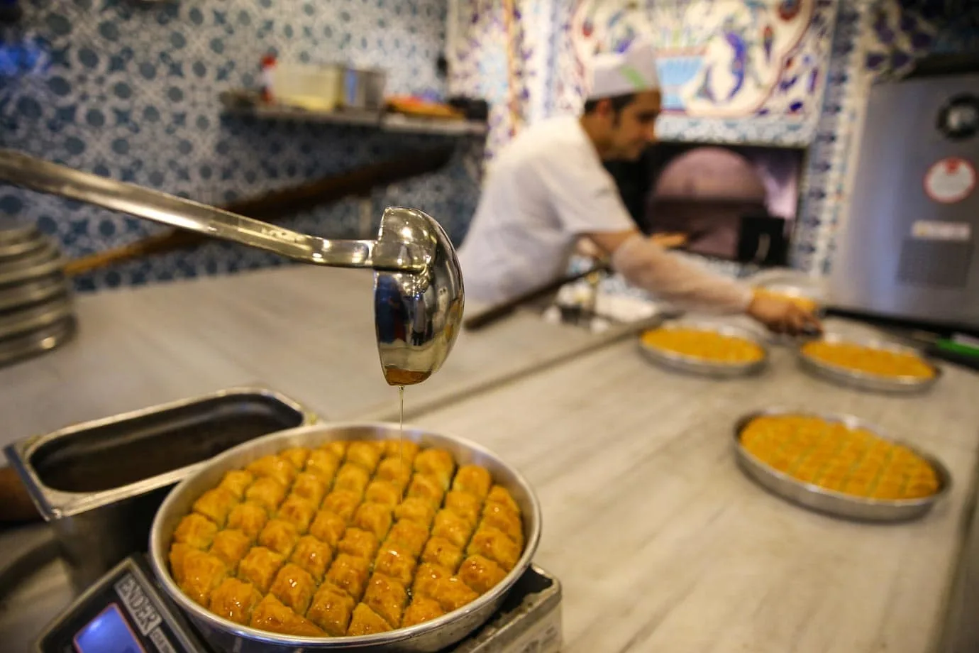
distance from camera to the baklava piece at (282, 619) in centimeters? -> About 61.4 centimeters
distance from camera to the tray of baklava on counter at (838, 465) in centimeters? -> About 99.8 centimeters
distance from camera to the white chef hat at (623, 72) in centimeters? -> About 167.3 centimeters
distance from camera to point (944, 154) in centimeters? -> About 174.4 centimeters
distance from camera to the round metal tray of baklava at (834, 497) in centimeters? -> About 90.0 centimeters
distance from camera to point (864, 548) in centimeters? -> About 86.1 centimeters
